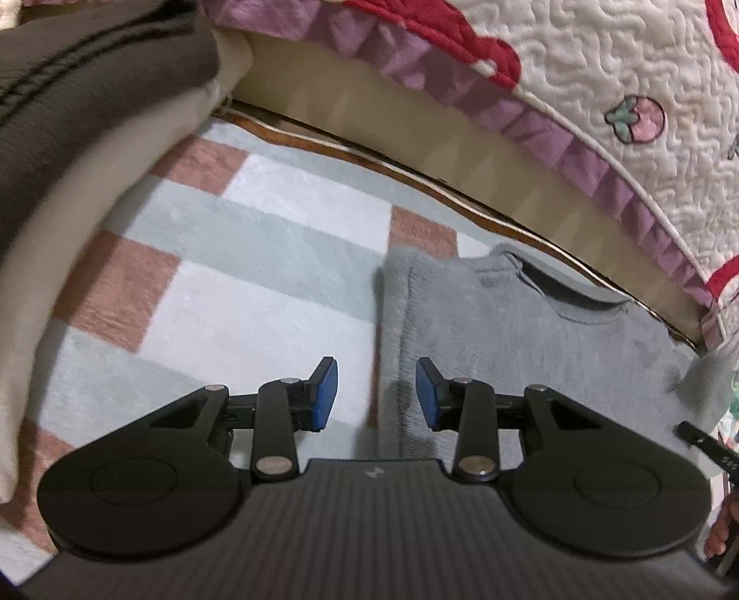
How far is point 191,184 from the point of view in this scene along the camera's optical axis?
0.23 meters

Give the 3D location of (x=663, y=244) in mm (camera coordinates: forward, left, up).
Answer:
(353, -404, 58)

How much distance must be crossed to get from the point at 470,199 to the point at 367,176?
0.430ft

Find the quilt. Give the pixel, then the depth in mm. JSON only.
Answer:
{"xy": [624, 69], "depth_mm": 217}

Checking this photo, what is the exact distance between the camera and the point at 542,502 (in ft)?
0.15

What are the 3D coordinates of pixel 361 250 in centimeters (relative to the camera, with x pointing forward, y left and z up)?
(26.2, 0.9, 2.7)

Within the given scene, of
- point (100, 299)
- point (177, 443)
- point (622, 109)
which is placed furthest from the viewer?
point (622, 109)

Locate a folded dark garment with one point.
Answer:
(93, 93)

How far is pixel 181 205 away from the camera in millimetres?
216

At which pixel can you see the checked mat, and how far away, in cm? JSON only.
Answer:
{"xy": [259, 277], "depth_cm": 21.3}

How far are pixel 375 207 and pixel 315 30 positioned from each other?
6.83 inches

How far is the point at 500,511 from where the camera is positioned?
0.05m

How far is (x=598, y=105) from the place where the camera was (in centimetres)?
25.4

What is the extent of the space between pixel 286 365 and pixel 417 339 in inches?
2.99

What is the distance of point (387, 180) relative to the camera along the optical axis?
329 millimetres

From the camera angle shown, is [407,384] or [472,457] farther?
[407,384]

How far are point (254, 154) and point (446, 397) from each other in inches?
10.28

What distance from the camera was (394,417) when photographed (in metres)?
0.17

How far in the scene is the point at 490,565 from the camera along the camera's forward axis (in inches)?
1.41

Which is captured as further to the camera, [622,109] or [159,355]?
[622,109]
